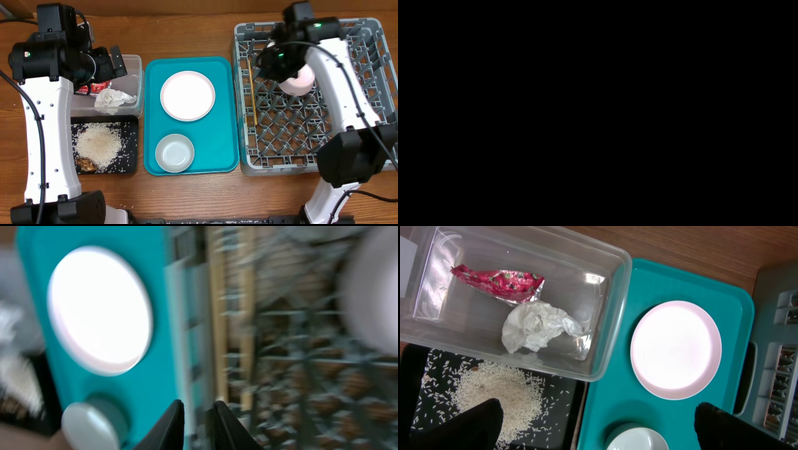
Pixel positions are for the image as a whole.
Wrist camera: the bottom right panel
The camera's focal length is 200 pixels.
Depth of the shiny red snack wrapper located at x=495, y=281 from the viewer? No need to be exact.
31 cm.
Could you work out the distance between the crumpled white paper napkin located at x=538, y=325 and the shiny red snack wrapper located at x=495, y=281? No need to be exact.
9 cm.
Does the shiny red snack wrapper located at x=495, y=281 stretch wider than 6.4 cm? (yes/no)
No.
